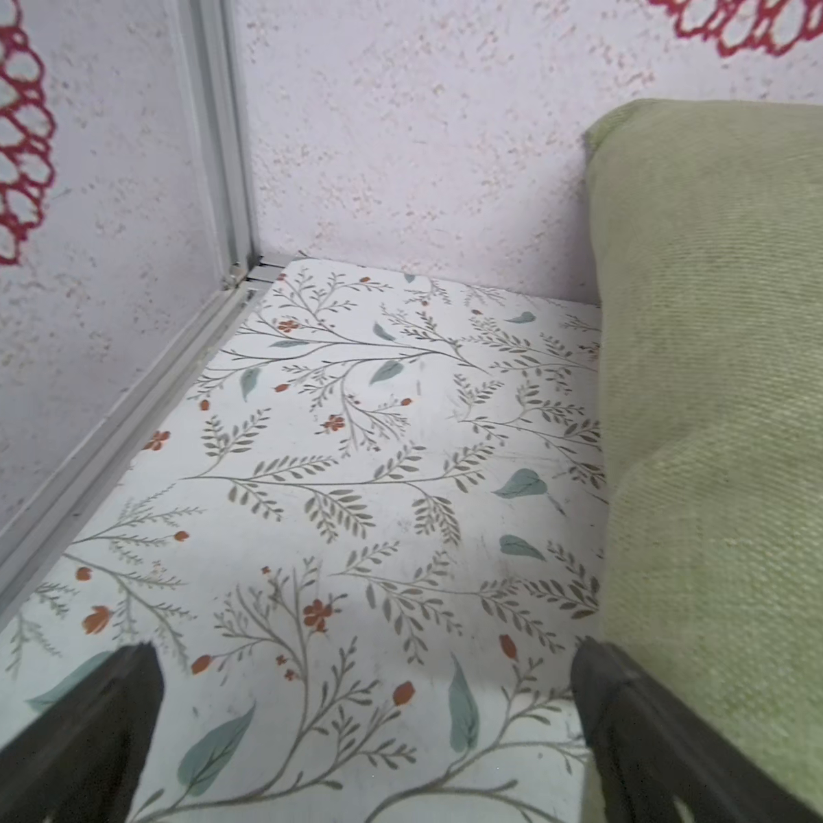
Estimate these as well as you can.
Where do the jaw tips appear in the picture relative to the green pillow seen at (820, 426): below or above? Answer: below
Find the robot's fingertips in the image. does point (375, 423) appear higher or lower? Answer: higher
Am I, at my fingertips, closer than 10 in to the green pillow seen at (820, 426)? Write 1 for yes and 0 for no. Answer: 1
